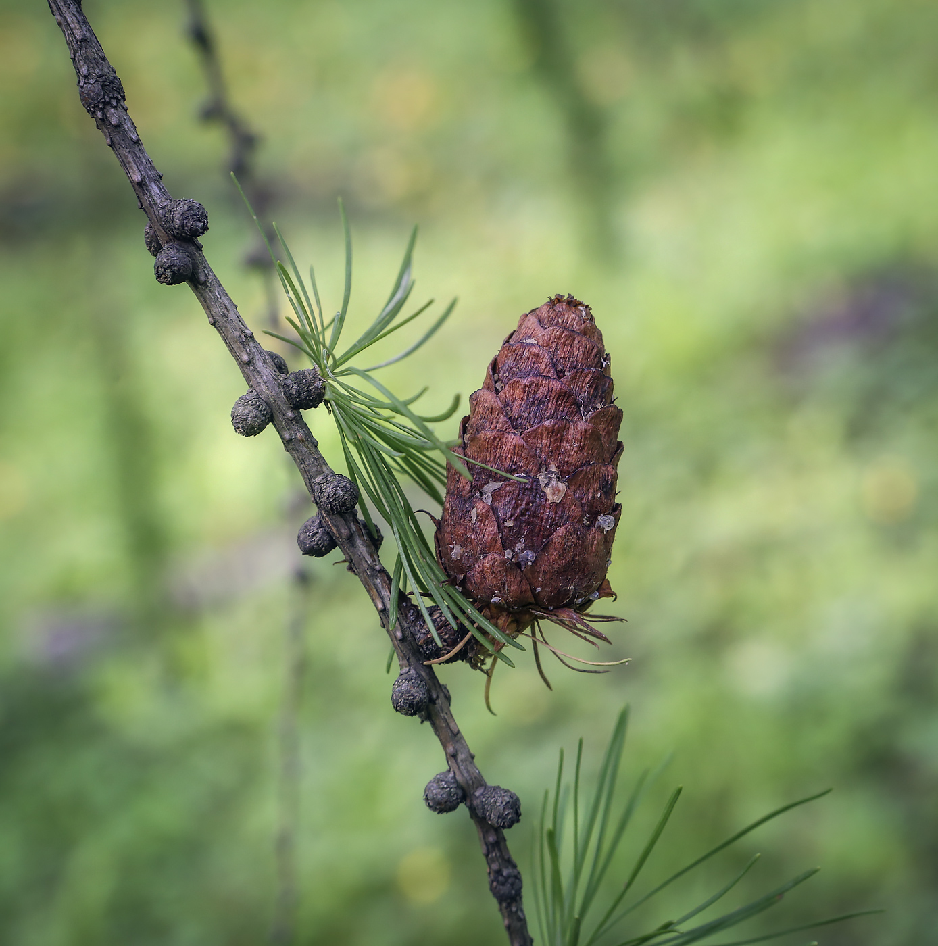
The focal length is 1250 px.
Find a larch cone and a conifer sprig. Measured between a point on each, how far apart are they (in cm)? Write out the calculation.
Larch cone: at (555, 465), depth ~ 11.3 cm
Conifer sprig: at (383, 428), depth ~ 11.9 cm
Difference in the image plane ~ 1.6 cm
Depth difference = 11.9 - 11.3 = 0.6 cm
Distance = sqrt(difference in the image plane**2 + depth difference**2) = sqrt(1.6**2 + 0.6**2) = 1.7 cm
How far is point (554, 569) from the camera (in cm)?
11.4
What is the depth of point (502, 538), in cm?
11.4
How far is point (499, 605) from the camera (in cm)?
11.7
